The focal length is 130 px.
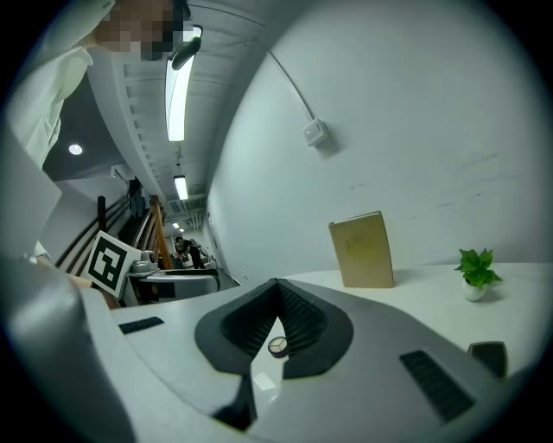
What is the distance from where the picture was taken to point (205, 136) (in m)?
1.661

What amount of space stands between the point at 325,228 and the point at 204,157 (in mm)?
2599

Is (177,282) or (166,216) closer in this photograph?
(177,282)

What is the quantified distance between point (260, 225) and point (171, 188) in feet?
10.312

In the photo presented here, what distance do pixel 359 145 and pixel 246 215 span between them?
1.116m

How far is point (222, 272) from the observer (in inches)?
151.95

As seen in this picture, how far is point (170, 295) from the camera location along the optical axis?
0.119m

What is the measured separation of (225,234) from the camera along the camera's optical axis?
2257mm

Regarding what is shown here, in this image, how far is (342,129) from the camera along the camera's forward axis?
412 mm

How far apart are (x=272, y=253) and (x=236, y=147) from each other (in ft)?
3.514

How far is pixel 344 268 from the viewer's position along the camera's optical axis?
378mm

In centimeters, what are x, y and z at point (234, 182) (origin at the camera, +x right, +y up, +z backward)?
(-50.8, 38.5, -138.5)

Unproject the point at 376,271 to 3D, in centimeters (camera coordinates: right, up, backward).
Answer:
(27.3, -15.3, -30.6)

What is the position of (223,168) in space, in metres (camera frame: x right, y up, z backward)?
(-0.774, 0.670, -1.634)

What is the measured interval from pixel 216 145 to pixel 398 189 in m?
2.231

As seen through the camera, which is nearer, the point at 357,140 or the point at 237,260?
the point at 357,140

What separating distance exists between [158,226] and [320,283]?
3202 mm

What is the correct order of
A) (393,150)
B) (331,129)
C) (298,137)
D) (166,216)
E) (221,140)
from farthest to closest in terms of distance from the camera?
(166,216) → (221,140) → (298,137) → (331,129) → (393,150)

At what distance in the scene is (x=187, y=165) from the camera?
2.165m

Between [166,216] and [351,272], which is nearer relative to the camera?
[351,272]

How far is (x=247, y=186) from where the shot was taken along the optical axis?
113.6 cm

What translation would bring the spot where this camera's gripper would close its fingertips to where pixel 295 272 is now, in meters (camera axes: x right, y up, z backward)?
(0.114, -0.322, -0.730)

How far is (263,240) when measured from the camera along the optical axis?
1.106 metres

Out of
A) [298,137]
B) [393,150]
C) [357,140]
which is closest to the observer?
[393,150]

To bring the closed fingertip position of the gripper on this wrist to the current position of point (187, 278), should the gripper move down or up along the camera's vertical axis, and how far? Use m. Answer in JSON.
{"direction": "down", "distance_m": 0.027}

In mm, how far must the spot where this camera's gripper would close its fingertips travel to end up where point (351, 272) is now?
364

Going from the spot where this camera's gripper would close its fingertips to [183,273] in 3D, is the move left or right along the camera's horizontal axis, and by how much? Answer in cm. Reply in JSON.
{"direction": "left", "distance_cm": 17.0}
